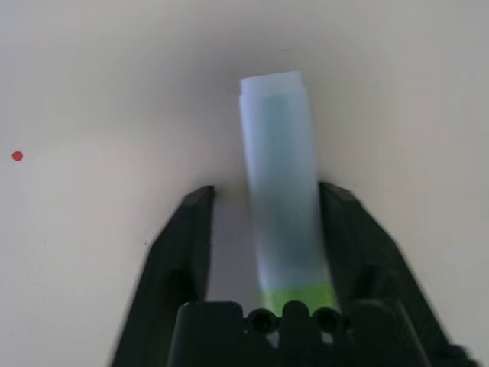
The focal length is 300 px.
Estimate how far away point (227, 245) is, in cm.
12.5
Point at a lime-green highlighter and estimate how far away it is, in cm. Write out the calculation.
Location: (282, 183)
Opposite edges: (250, 199), (317, 190)
Apparent span = √((317 − 250)² + (199 − 190)²) = 68 px
Actual span ≈ 2.6 cm
Depth = focal length × actual span ÷ apparent span = 300 × 2.6 ÷ 68 = 11.5 cm
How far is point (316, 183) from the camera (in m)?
0.118
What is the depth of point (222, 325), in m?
0.062
